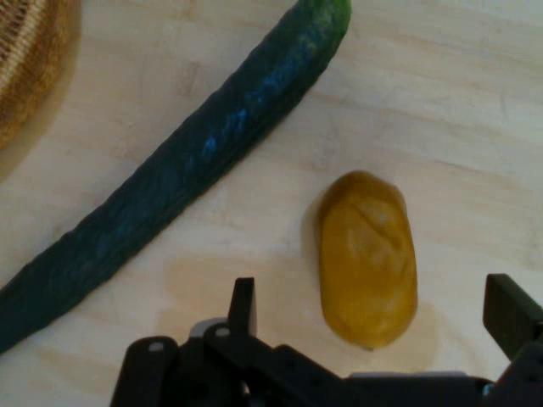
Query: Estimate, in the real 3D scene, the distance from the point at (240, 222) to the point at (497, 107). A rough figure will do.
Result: 17 cm
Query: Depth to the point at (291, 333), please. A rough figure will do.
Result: 30 cm
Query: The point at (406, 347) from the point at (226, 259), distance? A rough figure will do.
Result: 12 cm
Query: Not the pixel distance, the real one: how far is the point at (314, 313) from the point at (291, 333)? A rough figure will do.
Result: 2 cm
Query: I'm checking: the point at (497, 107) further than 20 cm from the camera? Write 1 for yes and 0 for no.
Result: 1
